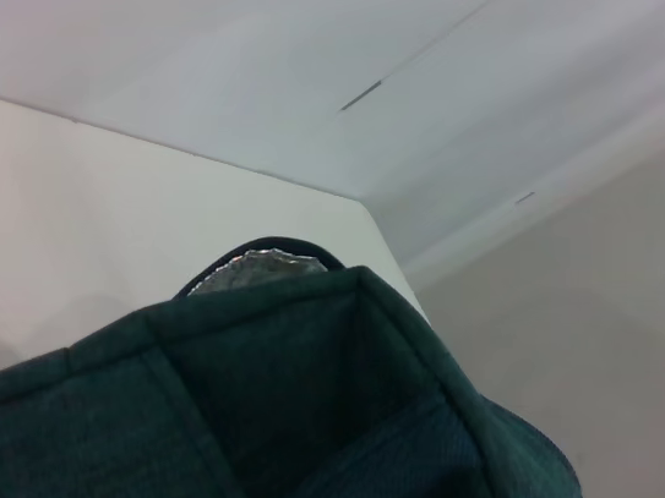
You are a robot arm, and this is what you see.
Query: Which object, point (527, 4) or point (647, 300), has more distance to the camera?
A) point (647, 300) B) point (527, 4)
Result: A) point (647, 300)
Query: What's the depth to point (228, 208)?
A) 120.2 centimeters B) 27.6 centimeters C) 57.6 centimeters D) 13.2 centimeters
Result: C) 57.6 centimeters
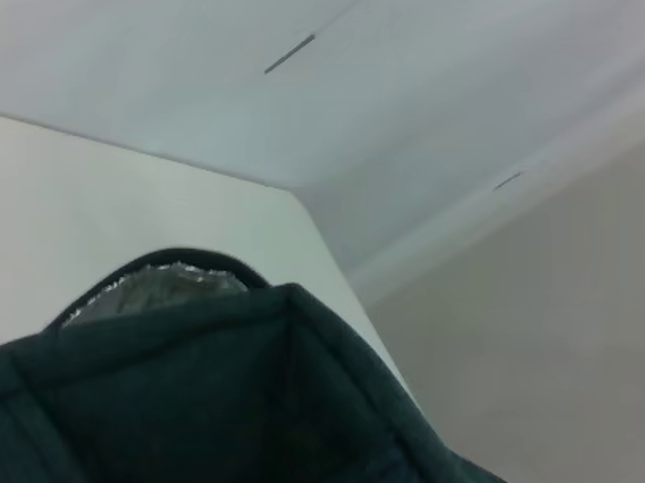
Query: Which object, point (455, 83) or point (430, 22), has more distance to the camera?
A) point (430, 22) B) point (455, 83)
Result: B) point (455, 83)
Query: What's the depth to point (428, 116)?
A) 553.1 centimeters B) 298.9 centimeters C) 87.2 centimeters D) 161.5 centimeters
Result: C) 87.2 centimeters
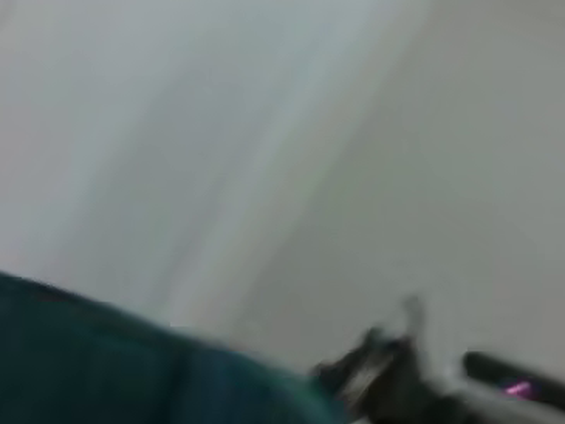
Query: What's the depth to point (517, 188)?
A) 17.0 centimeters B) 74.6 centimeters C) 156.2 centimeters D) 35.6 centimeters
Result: C) 156.2 centimeters
